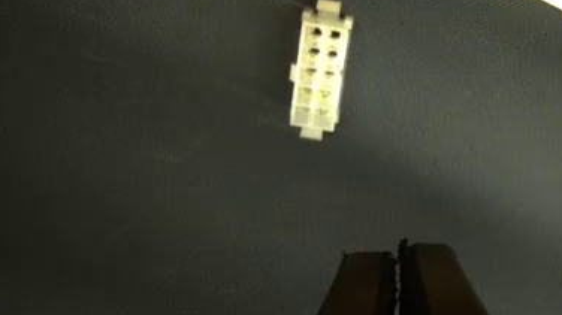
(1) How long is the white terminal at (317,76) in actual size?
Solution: Around 0.031 m
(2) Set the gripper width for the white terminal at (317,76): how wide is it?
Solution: Around 0.011 m
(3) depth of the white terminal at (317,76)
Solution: Around 0.198 m
